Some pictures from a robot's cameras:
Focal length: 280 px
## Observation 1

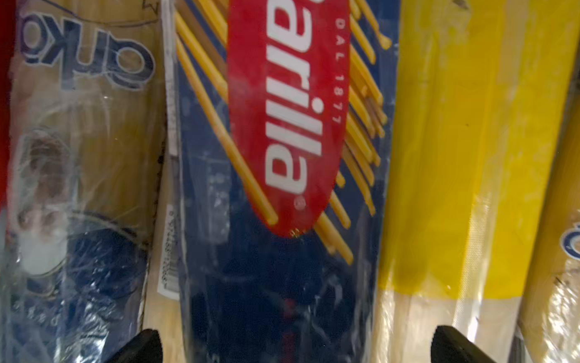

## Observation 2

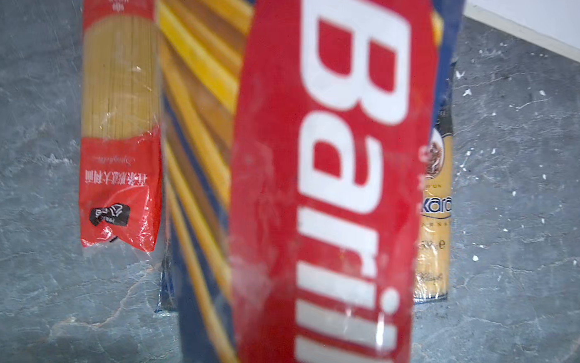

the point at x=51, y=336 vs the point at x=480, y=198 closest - the point at x=51, y=336
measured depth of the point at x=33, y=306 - 307 millimeters
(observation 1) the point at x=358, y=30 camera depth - 78 millimeters
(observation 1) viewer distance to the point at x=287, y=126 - 75 millimeters
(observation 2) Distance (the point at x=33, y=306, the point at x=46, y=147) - 160 millimeters
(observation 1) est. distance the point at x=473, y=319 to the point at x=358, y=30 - 128 millimeters
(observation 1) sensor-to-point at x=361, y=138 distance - 83 millimeters
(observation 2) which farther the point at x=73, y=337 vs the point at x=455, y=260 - the point at x=455, y=260
